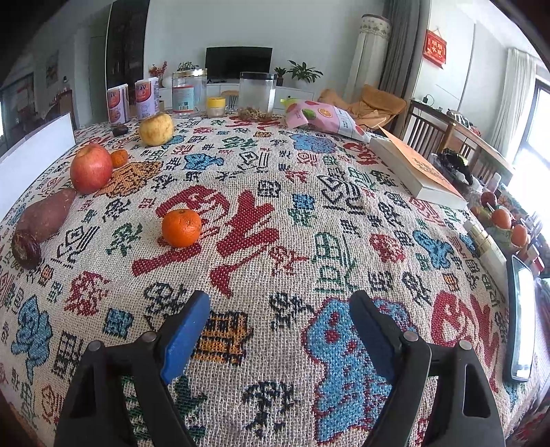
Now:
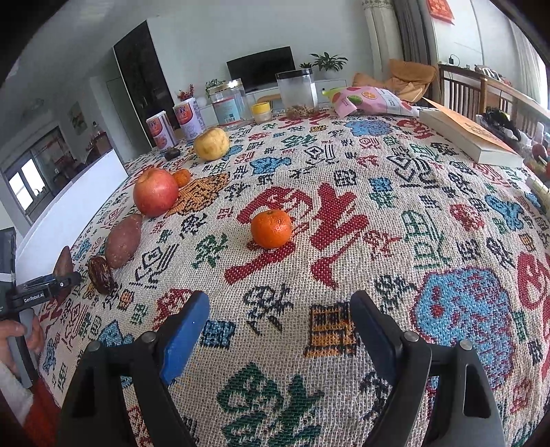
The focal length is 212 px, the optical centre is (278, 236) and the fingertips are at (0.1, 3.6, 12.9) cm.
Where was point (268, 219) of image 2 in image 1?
[178, 218]
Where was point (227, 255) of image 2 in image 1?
[138, 246]
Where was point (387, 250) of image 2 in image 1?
[290, 268]
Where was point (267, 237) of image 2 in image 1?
[175, 235]
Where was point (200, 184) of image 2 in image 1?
[134, 168]
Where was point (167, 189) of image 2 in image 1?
[102, 168]
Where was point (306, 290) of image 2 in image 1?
[201, 294]
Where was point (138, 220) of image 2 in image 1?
[70, 194]
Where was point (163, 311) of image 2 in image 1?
[75, 292]
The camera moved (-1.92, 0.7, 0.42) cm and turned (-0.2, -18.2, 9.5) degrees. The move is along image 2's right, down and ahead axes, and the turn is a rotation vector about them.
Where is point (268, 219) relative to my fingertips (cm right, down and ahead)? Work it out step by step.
Match in image 1: (178, 218)
Lens distortion: too large to triangulate
Estimated depth ≈ 15.8 cm
Right of the camera = (x - centre x) * depth / focal length = (268 - 278) * 15.8 / 212 = -0.7 cm
Down from the camera = (y - centre y) * depth / focal length = (219 - 236) * 15.8 / 212 = -1.3 cm
Offset = (right, down, depth) - fingertips = (-0.7, -1.3, 15.8) - (0.1, 3.6, 12.9) = (-0.8, -4.9, 2.9) cm
Between the fingers? no
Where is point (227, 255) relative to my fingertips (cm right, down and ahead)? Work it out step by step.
Match in image 1: (138, 246)
Lens distortion: too large to triangulate
Estimated depth ≈ 17.4 cm
Right of the camera = (x - centre x) * depth / focal length = (227 - 278) * 17.4 / 212 = -4.2 cm
Down from the camera = (y - centre y) * depth / focal length = (255 - 236) * 17.4 / 212 = 1.6 cm
Offset = (right, down, depth) - fingertips = (-4.2, 1.6, 17.4) - (0.1, 3.6, 12.9) = (-4.3, -2.0, 4.5) cm
Between the fingers? no
